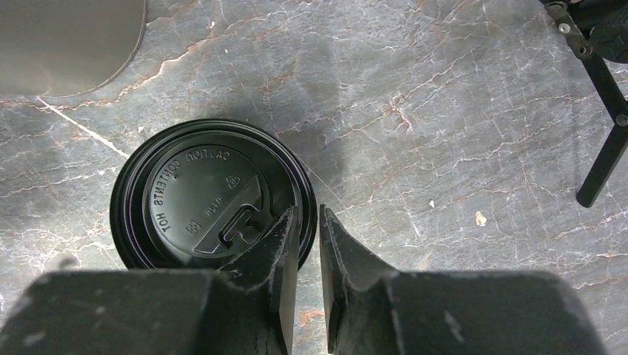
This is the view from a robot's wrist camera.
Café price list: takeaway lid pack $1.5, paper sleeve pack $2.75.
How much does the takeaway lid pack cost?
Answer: The takeaway lid pack costs $1.5.
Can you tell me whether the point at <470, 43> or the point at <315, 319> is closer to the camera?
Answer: point at <470, 43>
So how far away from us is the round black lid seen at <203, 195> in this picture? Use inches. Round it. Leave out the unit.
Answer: 6
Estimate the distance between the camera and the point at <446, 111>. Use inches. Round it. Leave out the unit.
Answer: 7
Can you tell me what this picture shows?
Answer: A black plastic cup lid lies on a grey veined surface near a gripper's dark jaws, with a smooth grey object and a black jointed piece partly in view at the top corners.
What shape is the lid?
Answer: The lid is round.
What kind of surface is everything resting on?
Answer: It's a grey, marble-like surface with pale and rusty veins.
